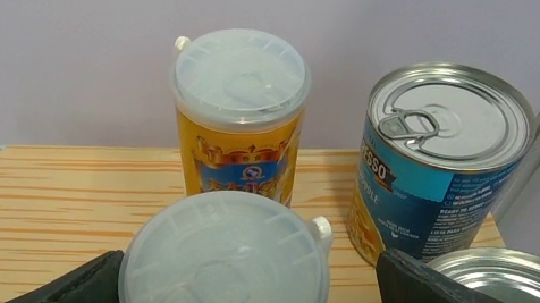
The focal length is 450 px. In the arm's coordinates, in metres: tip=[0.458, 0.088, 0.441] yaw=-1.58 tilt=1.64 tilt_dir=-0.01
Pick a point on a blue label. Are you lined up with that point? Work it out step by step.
Blue label: at (428, 211)
Going straight down, the gripper lands at: (252, 258)
Offset right in the picture ≈ 0.096 m
Offset up in the picture ≈ 0.072 m
Picture right, in the arm's axes = (cos(yaw), sin(yaw)) = (cos(-1.58), sin(-1.58)) = (-0.009, -1.000)
Picture up, in the arm's axes = (-sin(yaw), cos(yaw)) = (1.000, -0.009)
Move = offset right * picture right + offset up * picture up = 0.096 * (-0.009, -1.000) + 0.072 * (1.000, -0.009) = (0.071, -0.097) m
Goal = tip + move = (0.458, 0.088) + (0.071, -0.097) = (0.529, -0.009) m
Distance to move = sqrt(0.071^2 + (-0.097)^2) = 0.120 m
Lined up (within 0.02 m)? 0.120 >= 0.02, so no
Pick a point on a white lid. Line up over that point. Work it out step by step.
White lid: at (224, 276)
Going straight down, the gripper lands at: (252, 258)
Offset right in the picture ≈ -0.009 m
Offset up in the picture ≈ -0.011 m
Picture right, in the arm's axes = (cos(yaw), sin(yaw)) = (cos(-1.58), sin(-1.58)) = (-0.009, -1.000)
Picture up, in the arm's axes = (-sin(yaw), cos(yaw)) = (1.000, -0.009)
Move = offset right * picture right + offset up * picture up = -0.009 * (-0.009, -1.000) + (-0.011) * (1.000, -0.009) = (-0.011, 0.009) m
Goal = tip + move = (0.458, 0.088) + (-0.011, 0.009) = (0.447, 0.097) m
Distance to move = sqrt((-0.011)^2 + 0.009^2) = 0.014 m
Lined up before moving (within 0.02 m)? 0.014 < 0.02, so yes
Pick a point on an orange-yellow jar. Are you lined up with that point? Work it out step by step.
Orange-yellow jar: at (242, 81)
Going straight down, the gripper lands at: (252, 258)
Offset right in the picture ≈ -0.006 m
Offset up in the picture ≈ 0.093 m
Picture right, in the arm's axes = (cos(yaw), sin(yaw)) = (cos(-1.58), sin(-1.58)) = (-0.009, -1.000)
Picture up, in the arm's axes = (-sin(yaw), cos(yaw)) = (1.000, -0.009)
Move = offset right * picture right + offset up * picture up = -0.006 * (-0.009, -1.000) + 0.093 * (1.000, -0.009) = (0.093, 0.005) m
Goal = tip + move = (0.458, 0.088) + (0.093, 0.005) = (0.551, 0.093) m
Distance to move = sqrt(0.093^2 + 0.005^2) = 0.093 m
Lined up (within 0.02 m)? 0.093 >= 0.02, so no
